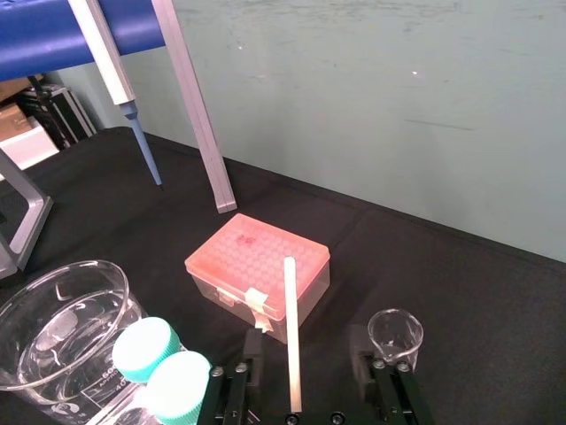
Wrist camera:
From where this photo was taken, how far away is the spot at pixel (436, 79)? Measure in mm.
Approximately 574 mm.

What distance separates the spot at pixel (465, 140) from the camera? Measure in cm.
The camera is 60.3 cm from the spot at pixel (465, 140).

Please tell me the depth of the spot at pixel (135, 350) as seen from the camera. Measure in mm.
It's roughly 192 mm from the lens.

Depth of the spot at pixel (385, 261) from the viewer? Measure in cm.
36.8 cm.

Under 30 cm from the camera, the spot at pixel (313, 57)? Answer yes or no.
no

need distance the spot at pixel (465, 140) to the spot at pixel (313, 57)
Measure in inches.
Somewhere around 12.9 in.

